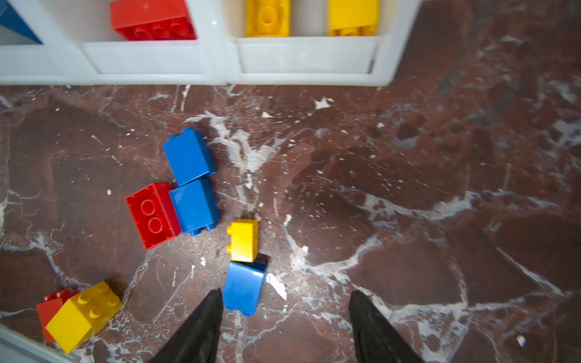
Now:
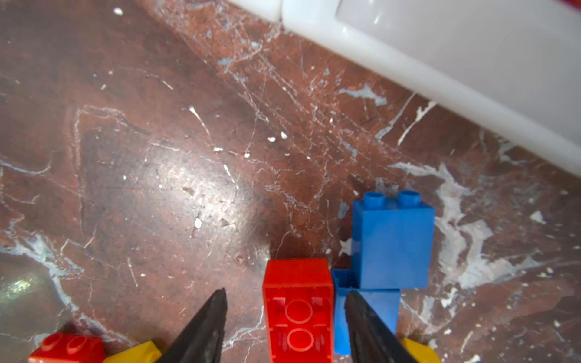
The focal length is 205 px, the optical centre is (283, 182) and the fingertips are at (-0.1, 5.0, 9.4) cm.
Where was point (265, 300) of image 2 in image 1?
[129, 206]
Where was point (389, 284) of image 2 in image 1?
[191, 177]
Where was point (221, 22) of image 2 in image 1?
[94, 95]
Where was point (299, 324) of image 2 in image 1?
[151, 215]
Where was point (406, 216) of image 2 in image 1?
[182, 138]
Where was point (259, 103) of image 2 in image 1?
[118, 120]
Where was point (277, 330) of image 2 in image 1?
[141, 223]
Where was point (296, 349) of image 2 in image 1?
[154, 232]
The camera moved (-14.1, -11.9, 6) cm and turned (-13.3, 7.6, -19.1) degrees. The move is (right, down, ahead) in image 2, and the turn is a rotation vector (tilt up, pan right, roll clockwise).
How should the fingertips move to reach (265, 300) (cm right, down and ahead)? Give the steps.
Same point in image 1: (129, 206)
Lens distortion: small
With the camera's turn undone = (129, 206) rotated by (13.3, -7.6, 19.1) degrees = (85, 94)
Parallax in y = 94 - 300 = -206 px
Pixels from centre = 94 - 182 = -88 px
Depth = (focal length * move down - pixels from centre * move ahead) / parallax = (205 * (-11.9) - (-88) * 6) / (-206) = (-2439.5 - (-528)) / (-206) = -1911.5 / (-206) = 9.3 cm
Right of the camera: about -0.8 cm
Down from the camera: about 5.0 cm
Offset = (right, down, depth) - fingertips = (-0.8, 5.0, 9.3) - (-0.1, 5.0, 9.4) = (-0.7, 0.0, -0.1) cm
Between the fingers? yes
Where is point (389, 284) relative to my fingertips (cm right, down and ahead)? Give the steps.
Same point in image 1: (191, 177)
Lens distortion: small
With the camera's turn undone = (191, 177) rotated by (13.3, -7.6, 19.1) degrees = (167, 88)
Parallax in x = 167 - 389 = -222 px
Pixels from centre = 167 - 283 = -116 px
Depth = (focal length * move right - pixels from centre * move ahead) / parallax = (205 * (-14.1) - (-116) * 6) / (-222) = (-2890.5 - (-696)) / (-222) = -2194.5 / (-222) = 9.9 cm
Right of the camera: about 5.1 cm
Down from the camera: about 4.6 cm
Offset = (right, down, depth) - fingertips = (5.1, 4.6, 9.9) - (-0.1, 5.0, 9.4) = (5.2, -0.4, 0.5) cm
Between the fingers? no
